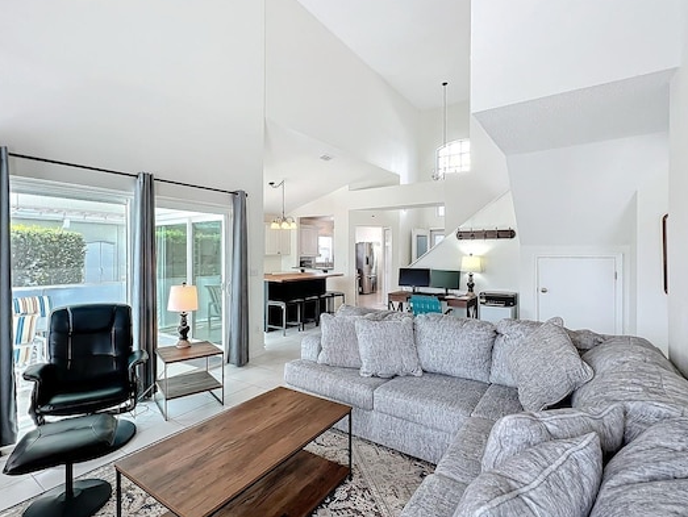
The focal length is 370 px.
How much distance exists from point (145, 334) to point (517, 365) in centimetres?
315

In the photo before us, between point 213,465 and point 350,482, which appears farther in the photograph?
point 350,482

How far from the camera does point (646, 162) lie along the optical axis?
3383 millimetres

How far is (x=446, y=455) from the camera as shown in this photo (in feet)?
5.88

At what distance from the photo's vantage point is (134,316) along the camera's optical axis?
3497 mm

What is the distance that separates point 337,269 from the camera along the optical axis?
8543 millimetres

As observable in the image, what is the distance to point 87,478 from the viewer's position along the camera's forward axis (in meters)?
2.28

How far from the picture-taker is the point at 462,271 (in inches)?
262

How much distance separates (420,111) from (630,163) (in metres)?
6.80

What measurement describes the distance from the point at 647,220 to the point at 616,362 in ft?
8.40

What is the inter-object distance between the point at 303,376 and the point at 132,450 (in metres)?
1.31

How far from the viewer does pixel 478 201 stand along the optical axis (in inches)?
269

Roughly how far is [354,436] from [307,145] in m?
4.37

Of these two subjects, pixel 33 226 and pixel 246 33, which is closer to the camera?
pixel 33 226

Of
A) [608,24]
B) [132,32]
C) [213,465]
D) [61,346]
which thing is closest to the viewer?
[213,465]

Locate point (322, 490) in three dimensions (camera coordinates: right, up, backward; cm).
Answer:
(-12, -130, -211)

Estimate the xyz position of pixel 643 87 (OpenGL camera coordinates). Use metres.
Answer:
(1.70, 0.97, -2.18)

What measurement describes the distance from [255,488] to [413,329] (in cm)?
159

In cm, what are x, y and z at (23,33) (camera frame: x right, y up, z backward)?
(-252, 176, -280)

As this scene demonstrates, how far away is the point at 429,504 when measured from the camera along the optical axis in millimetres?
1448

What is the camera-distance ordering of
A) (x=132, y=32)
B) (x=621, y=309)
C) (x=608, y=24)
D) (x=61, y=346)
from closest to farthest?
1. (x=608, y=24)
2. (x=61, y=346)
3. (x=132, y=32)
4. (x=621, y=309)

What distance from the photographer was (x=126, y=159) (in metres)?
3.52

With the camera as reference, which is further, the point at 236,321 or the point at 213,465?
the point at 236,321
